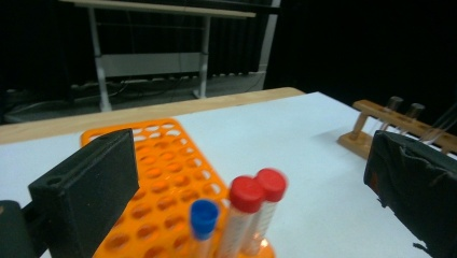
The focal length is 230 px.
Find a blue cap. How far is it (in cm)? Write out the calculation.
Pixel: (204, 208)
Edge pixels: (204, 199), (204, 239)
Apparent span = 239 - 199 = 40 px
True span ≈ 2.2 cm
Depth = focal length * true span / apparent span = 230 * 2.2 / 40 = 12.7 cm
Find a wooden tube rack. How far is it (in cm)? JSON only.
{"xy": [355, 140], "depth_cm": 42.7}
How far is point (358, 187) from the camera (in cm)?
33.9
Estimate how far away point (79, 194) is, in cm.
5.8
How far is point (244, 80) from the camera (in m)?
2.58
